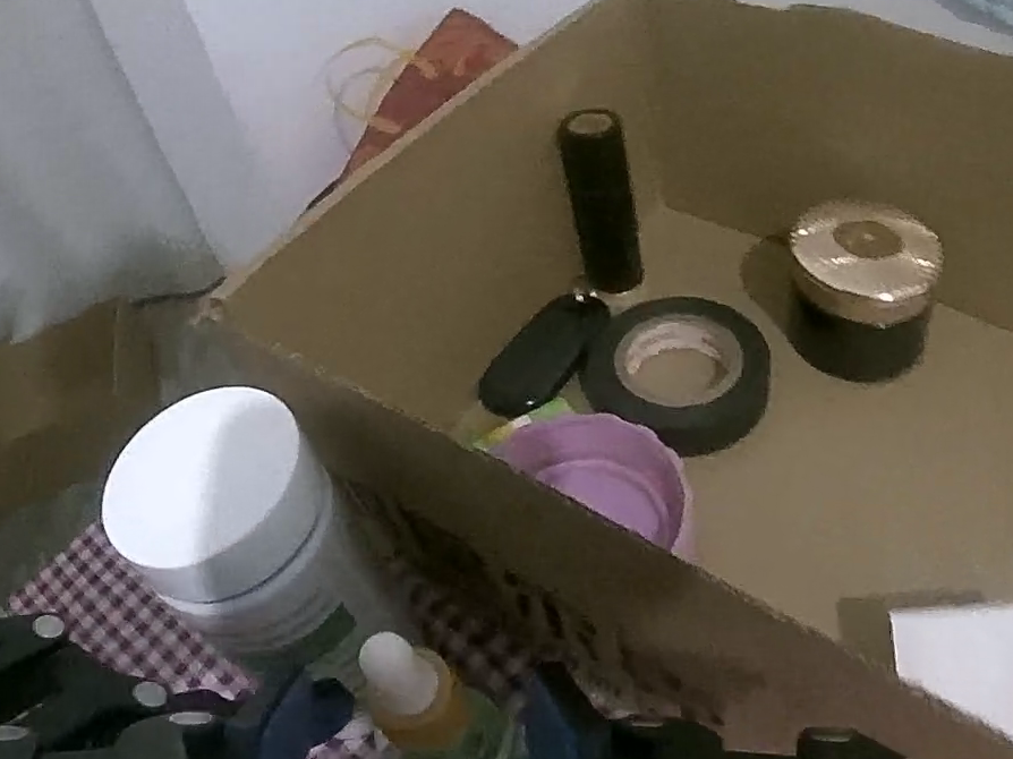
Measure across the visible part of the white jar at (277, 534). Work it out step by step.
Physical size ≈ 4.6 cm
Edge pixels: (186, 621), (331, 484)
Apparent size = √((331 - 186)² + (621 - 484)²) = 199 px
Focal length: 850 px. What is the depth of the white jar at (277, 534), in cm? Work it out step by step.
Depth = focal length × physical size / apparent size = 850 × 4.6 / 199 = 19.6 cm
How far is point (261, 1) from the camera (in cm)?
69.2
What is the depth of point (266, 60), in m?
0.729
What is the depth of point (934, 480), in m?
0.243
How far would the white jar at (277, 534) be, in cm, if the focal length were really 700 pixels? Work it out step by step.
Depth = focal length × physical size / apparent size = 700 × 4.6 / 199 = 16.2 cm
